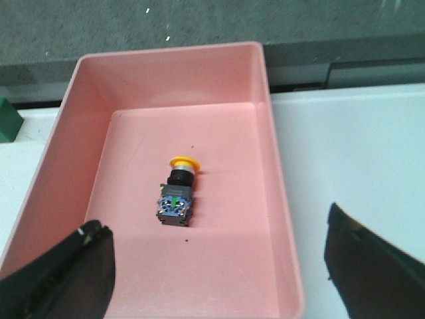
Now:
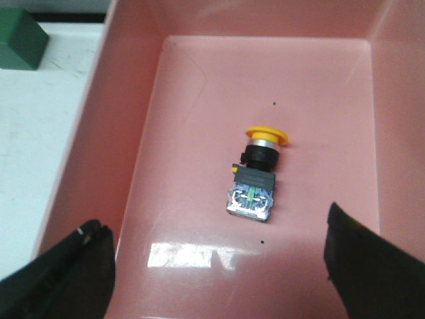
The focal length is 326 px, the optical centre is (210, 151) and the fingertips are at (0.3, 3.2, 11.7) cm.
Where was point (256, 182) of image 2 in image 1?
[176, 193]
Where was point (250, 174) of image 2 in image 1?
[172, 188]
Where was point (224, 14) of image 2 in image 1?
[154, 92]
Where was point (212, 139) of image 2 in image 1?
[148, 174]
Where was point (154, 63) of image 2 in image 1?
[104, 129]
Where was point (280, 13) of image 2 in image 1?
[191, 89]
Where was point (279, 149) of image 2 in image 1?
[193, 172]
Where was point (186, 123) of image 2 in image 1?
[129, 166]
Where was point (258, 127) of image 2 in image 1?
[177, 156]
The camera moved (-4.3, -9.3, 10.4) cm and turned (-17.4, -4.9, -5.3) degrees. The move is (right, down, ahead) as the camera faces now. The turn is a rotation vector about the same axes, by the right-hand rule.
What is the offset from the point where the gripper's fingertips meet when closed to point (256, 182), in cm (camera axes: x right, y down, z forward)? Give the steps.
Same point in image 1: (176, 193)
Lens distortion: small
Corrected for the turn = (176, 193) rotated by (17.4, 4.9, 5.3) degrees = (205, 91)
Disparity in y = 91 - 182 = -91 px
Pixels from centre = 91 - 151 = -60 px
Depth = (focal length · move down - pixels from centre · move ahead) / disparity = (326 · (-9.3) - (-60) · 10.4) / (-91) = (-3031.8 - (-624)) / (-91) = -2407.8 / (-91) = 26.5 cm
Right of the camera = (x - centre x) · depth / focal length = (256 - 210) · 26.5 / 326 = 3.7 cm
Down from the camera = (y - centre y) · depth / focal length = (182 - 151) · 26.5 / 326 = 2.5 cm
Offset = (right, down, depth) - fingertips = (3.7, 2.5, 26.5) - (0.3, 3.2, 11.7) = (3.4, -0.7, 14.8) cm
Would closing now pinch that exact spot? no
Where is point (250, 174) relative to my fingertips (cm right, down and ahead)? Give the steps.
Same point in image 1: (172, 188)
Lens distortion: small
Corrected for the turn = (172, 188) rotated by (17.4, 4.9, 5.3) degrees = (201, 86)
Disparity in y = 86 - 174 = -88 px
Pixels from centre = 86 - 151 = -65 px
Depth = (focal length · move down - pixels from centre · move ahead) / disparity = (326 · (-9.3) - (-65) · 10.4) / (-88) = (-3031.8 - (-676)) / (-88) = -2355.8 / (-88) = 26.8 cm
Right of the camera = (x - centre x) · depth / focal length = (250 - 210) · 26.8 / 326 = 3.3 cm
Down from the camera = (y - centre y) · depth / focal length = (174 - 151) · 26.8 / 326 = 1.9 cm
Offset = (right, down, depth) - fingertips = (3.3, 1.9, 26.8) - (0.3, 3.2, 11.7) = (3.0, -1.3, 15.1) cm
Would closing now pinch that exact spot? no
